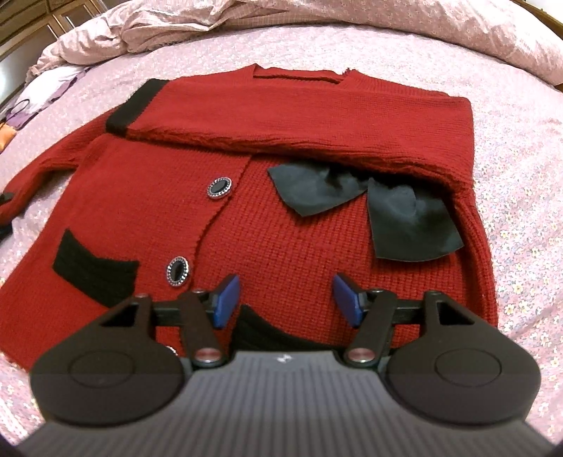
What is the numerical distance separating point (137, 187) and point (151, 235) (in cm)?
6.2

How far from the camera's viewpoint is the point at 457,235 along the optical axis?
14.9cm

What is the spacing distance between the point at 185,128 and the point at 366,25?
1.793 ft

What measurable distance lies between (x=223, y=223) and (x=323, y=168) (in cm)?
9.0

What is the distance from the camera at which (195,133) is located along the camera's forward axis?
0.239 meters

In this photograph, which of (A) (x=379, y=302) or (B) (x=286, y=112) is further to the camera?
(B) (x=286, y=112)

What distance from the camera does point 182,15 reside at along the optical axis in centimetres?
50.8

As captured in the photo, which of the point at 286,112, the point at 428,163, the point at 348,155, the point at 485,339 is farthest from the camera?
the point at 286,112

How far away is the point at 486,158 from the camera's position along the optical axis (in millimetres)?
216

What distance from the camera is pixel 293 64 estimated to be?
1.222 feet

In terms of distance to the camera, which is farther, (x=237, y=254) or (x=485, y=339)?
(x=237, y=254)

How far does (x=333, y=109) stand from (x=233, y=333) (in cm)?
23.3

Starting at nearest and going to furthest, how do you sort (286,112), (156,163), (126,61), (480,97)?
(156,163) → (286,112) → (480,97) → (126,61)

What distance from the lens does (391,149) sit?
18.8 cm

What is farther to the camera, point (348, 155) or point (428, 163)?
point (348, 155)

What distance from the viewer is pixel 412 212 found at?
175mm

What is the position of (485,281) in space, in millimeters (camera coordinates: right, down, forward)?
(125, 42, 124)

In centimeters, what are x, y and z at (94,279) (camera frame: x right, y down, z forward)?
(-16.3, 5.6, 17.6)

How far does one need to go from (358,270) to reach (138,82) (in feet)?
1.708

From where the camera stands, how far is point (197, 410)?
0.123ft

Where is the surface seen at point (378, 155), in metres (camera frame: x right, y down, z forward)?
(0.071, -0.045, 0.188)

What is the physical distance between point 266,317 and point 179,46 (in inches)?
26.71

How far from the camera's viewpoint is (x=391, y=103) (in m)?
0.258
